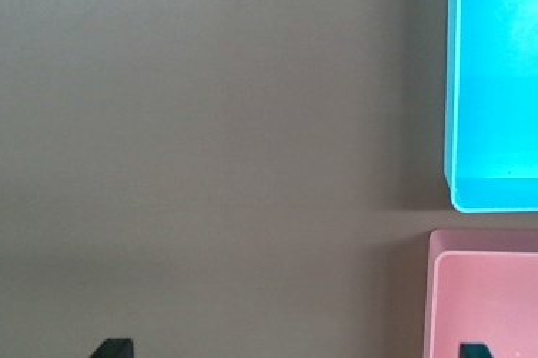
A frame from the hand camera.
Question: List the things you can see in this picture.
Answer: Blue bin, pink bin, grey surface, dark gripper tips

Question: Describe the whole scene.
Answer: The camera looks down on a plain grey-brown surface that is mostly bare. A bright blue plastic container is at the upper right and a pink one is at the lower right, both cut off by the edge of the photo. Two dark gripper tips show along the bottom edge.

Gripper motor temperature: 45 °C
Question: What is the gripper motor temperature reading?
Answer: 45 °C

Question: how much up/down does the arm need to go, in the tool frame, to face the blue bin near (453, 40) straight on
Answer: That's 12.7 centimetres up, gripper frame.

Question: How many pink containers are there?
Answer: One

